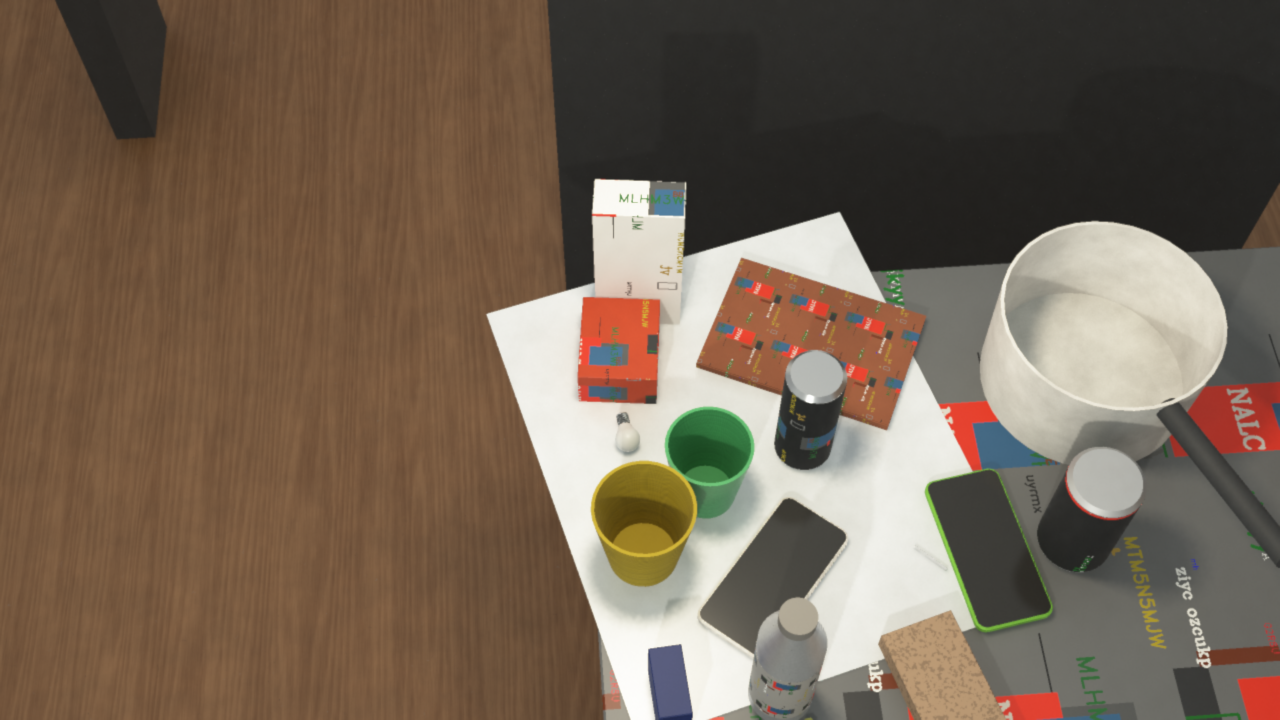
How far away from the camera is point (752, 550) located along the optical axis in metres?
1.40

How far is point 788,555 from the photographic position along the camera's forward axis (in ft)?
4.58

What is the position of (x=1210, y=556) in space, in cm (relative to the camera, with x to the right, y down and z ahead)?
(51.0, 17.6, 140.8)

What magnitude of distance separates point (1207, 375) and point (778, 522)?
0.40m

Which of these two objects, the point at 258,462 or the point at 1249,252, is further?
the point at 258,462

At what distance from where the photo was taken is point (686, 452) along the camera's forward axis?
142.0 centimetres

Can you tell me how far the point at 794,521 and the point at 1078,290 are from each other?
38.3 centimetres

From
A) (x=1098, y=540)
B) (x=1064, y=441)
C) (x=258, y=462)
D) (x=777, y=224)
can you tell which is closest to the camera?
(x=1098, y=540)

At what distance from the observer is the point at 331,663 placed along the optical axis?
230.9 cm

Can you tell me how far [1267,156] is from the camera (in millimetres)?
2017

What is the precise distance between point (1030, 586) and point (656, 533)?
1.090 feet

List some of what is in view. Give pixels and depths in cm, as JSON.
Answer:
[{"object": "bulb", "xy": [626, 433], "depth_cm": 144.2}, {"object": "phone", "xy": [988, 550], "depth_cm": 140.0}]

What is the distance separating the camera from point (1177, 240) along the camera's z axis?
216.9 centimetres

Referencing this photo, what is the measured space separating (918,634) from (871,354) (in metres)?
0.29

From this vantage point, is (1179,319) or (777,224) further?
(777,224)

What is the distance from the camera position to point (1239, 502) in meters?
1.29

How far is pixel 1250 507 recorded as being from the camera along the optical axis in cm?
128.3

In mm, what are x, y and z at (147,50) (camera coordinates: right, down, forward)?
(-872, -548, 2788)
